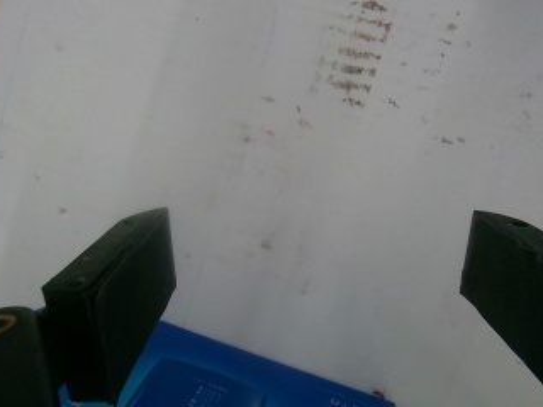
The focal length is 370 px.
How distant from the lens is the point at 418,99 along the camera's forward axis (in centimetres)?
24.3

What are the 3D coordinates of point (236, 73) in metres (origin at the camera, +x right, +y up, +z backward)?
(-0.024, 0.090, -0.255)

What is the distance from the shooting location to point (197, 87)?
25.8 cm

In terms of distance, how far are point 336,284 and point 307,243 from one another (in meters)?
0.035

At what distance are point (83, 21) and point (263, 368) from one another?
276 millimetres

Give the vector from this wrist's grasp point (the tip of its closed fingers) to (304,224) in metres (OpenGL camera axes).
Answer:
(0.010, -0.008, -0.143)

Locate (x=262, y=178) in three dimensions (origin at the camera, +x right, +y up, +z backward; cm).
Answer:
(-0.6, 1.7, -25.6)

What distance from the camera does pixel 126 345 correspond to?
71mm

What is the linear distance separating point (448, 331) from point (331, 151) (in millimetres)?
147

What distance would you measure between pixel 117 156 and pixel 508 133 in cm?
26.9

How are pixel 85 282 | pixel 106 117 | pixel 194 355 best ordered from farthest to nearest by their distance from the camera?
pixel 106 117 → pixel 194 355 → pixel 85 282

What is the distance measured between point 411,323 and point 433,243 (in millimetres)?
57

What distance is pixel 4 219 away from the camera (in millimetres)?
277

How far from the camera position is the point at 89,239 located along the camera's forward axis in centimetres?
27.1

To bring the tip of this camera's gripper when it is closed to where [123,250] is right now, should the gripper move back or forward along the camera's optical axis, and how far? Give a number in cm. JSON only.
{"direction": "back", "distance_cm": 3.9}

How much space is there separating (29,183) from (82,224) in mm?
50

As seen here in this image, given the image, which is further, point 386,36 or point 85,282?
point 386,36

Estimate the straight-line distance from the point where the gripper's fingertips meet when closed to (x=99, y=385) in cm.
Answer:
6.9

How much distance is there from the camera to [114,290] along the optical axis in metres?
0.066

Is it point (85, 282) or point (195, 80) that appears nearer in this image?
point (85, 282)

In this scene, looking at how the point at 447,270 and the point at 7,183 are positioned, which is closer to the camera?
the point at 447,270

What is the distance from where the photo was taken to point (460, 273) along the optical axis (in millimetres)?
246

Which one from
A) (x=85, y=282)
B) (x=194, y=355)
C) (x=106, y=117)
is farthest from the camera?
(x=106, y=117)

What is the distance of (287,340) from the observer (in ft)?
0.853

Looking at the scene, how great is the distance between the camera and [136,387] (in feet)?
0.658

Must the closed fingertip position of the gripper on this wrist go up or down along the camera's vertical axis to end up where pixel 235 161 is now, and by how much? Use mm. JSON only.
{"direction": "up", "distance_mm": 36}

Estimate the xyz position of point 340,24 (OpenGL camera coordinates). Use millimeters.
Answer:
(47, 121, -247)
